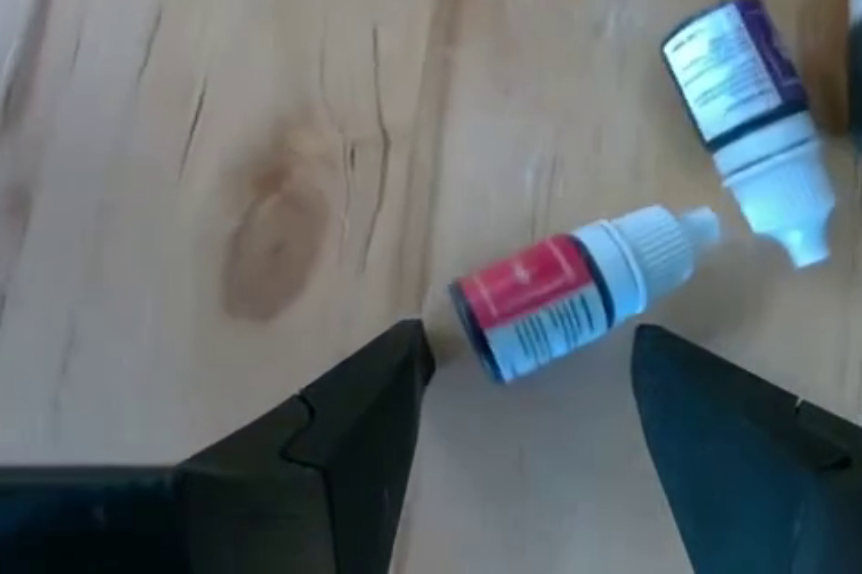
How far are the pincers' tips from the bottle at (542, 303)? (Unit: inches) -> 0.8 inches.
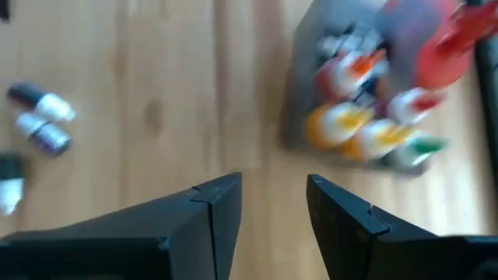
How far are the pincers' tips from the dark food coloring bottle at (50, 139)? (Unit: inches) -> 8.4 inches.
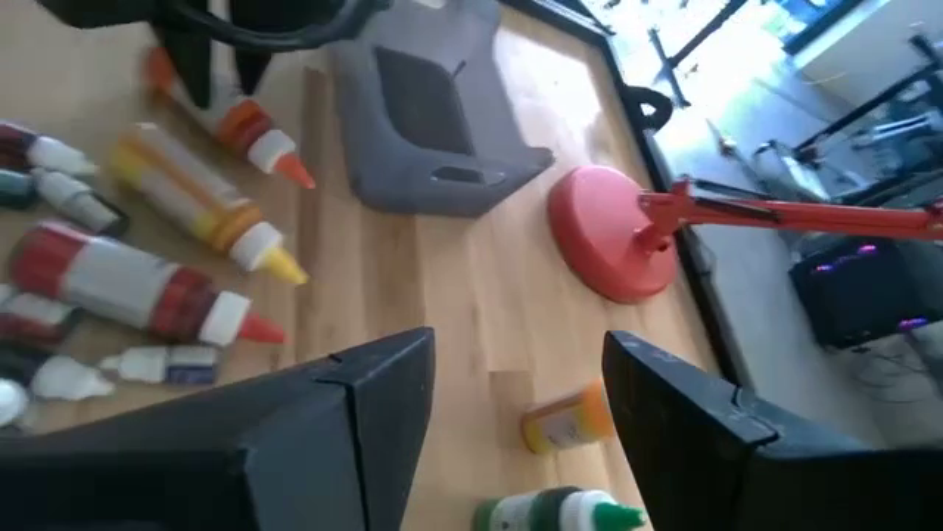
How far are the pincers' tips from the white cap at (67, 381)? (Unit: inches) -> 8.6 inches.
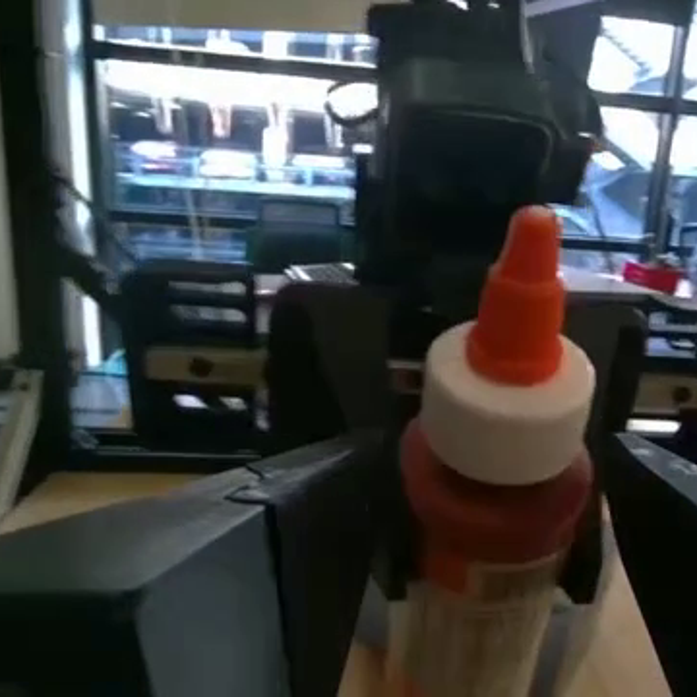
How far are the pincers' tips from the orange cap at (515, 335)? (Unit: inches) -> 1.0 inches.
